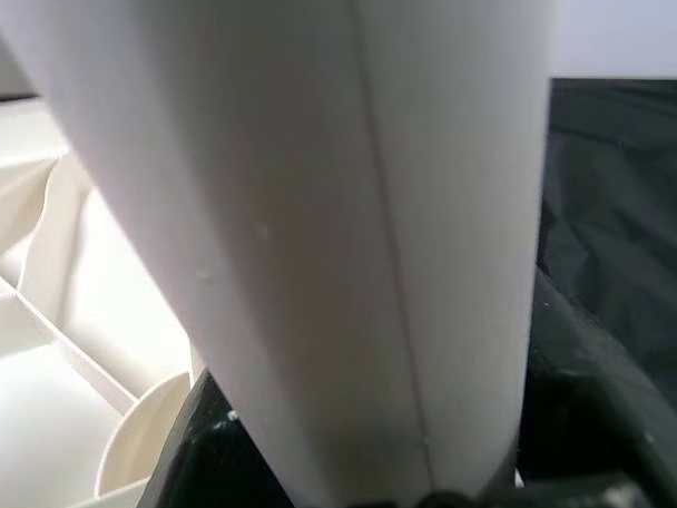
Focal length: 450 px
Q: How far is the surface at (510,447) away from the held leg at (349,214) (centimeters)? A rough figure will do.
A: They're about 4 cm apart.
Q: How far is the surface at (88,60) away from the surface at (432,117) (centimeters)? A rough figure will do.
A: They're about 3 cm apart.
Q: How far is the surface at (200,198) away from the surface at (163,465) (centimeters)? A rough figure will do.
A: They're about 4 cm apart.
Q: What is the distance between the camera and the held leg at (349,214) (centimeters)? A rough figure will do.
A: Depth: 5 cm.
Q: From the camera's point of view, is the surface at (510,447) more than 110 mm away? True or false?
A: false
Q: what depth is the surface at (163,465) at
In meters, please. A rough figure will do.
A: Roughly 0.06 m.
